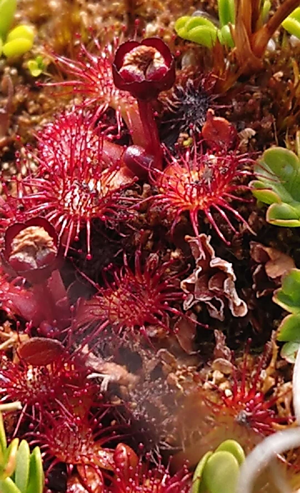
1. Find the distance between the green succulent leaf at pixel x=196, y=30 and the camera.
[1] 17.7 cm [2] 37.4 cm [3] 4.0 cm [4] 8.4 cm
4
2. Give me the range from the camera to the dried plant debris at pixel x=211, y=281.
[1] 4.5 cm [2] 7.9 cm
2
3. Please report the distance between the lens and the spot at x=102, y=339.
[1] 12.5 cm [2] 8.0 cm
2
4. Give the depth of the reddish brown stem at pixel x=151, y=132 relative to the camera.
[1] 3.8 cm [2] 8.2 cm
2
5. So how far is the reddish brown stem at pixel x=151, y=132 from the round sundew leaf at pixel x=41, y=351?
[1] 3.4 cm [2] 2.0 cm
2
